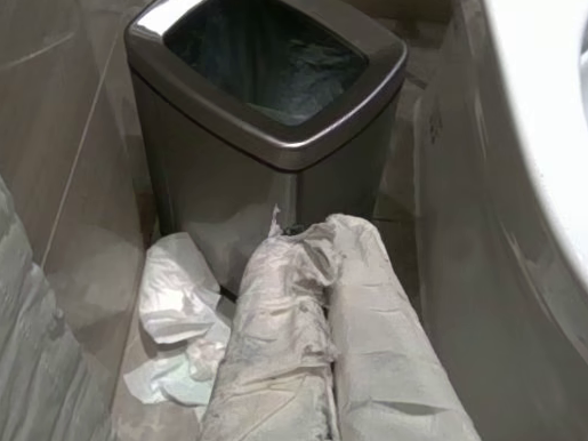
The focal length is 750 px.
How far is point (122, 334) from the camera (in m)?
0.82
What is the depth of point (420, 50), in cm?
111.7
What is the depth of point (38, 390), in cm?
30.9
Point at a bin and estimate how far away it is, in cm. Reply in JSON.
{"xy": [265, 66], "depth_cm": 76.8}
